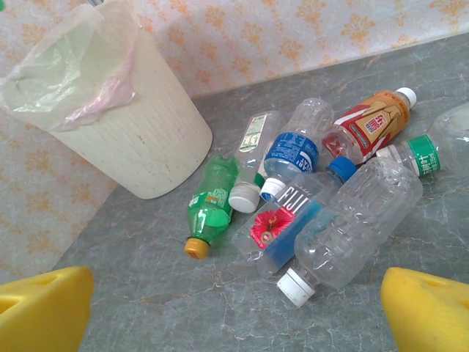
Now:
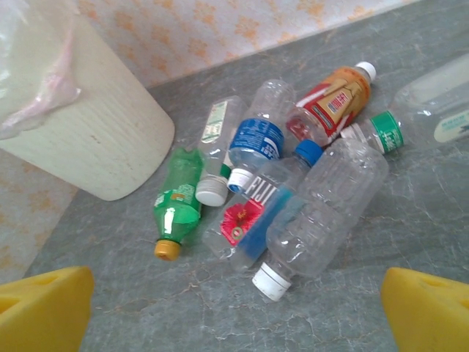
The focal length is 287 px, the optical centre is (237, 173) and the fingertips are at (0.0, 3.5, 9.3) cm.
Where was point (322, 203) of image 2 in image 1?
[353, 216]
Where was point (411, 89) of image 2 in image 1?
[451, 115]
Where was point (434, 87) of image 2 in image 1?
out of view
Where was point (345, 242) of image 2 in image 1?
[372, 259]
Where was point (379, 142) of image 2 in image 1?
[415, 165]
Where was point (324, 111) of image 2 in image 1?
[361, 130]
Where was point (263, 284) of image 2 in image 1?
[287, 288]
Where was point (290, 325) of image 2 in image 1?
[310, 333]
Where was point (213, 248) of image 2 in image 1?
[241, 250]
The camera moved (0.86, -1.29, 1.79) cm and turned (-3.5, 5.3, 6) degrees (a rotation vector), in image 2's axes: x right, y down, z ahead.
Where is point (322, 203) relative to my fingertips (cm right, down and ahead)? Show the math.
Match in image 1: (353, 216)
Lens distortion: small
Without the rotation = (353, 216) rotated by (3.5, -5.3, -6) degrees = (325, 187)
Parallax in y = 187 − 203 = -16 px
Pixels from centre = 187 − 173 = 14 px
Depth = (focal length × move down − pixels from centre × move ahead) ÷ parallax = (287 × (-1.29) − 14 × 1.79) ÷ (-16) = (-370.23 − 25.06) ÷ (-16) = -395.29 ÷ (-16) = 24.7 cm
Right of the camera = (x − centre x) × depth ÷ focal length = (322 − 237) × 24.7 ÷ 287 = 7.3 cm
Down from the camera = (y − centre y) × depth ÷ focal length = (203 − 173) × 24.7 ÷ 287 = 2.6 cm
Offset = (right, down, depth) − fingertips = (7.3, 2.6, 24.7) − (0.0, 3.5, 9.3) = (7.3, -0.9, 15.4) cm
Would the fingertips close on that exact spot? no
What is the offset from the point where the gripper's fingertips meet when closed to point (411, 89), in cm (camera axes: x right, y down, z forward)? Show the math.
Match in image 1: (451, 115)
Lens distortion: small
Without the rotation = (451, 115) rotated by (3.5, -5.3, -6) degrees = (408, 81)
Parallax in y = 81 − 89 = -8 px, too small to triangulate
Estimated depth ≈ 26.6 cm
Right of the camera ≈ 16.3 cm
Down from the camera ≈ -7.8 cm
Offset = (right, down, depth) − fingertips = (16.3, -7.8, 26.6) − (0.0, 3.5, 9.3) = (16.3, -11.3, 17.3) cm
Would the fingertips close on that exact spot? no
